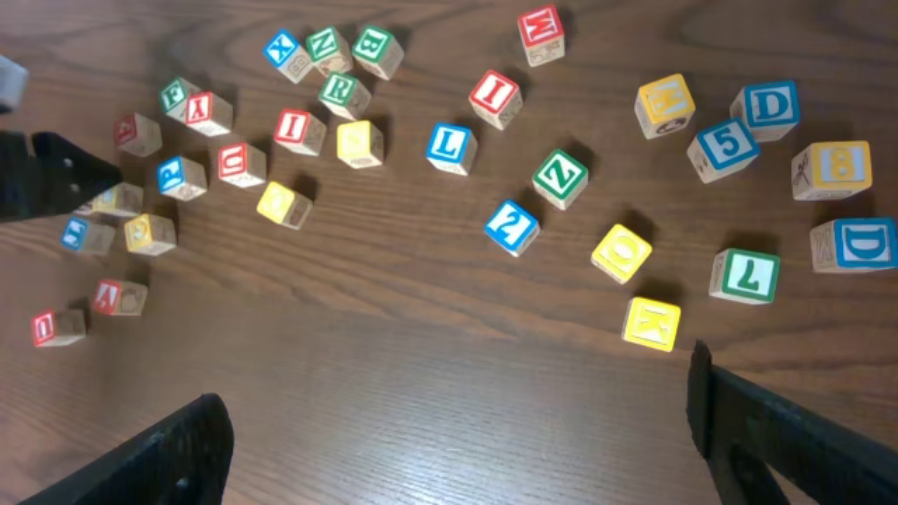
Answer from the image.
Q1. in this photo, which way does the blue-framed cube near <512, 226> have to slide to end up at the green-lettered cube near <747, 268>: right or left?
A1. right

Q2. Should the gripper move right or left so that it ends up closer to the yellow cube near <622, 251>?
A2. right

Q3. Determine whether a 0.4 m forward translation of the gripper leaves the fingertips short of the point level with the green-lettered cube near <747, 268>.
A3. no

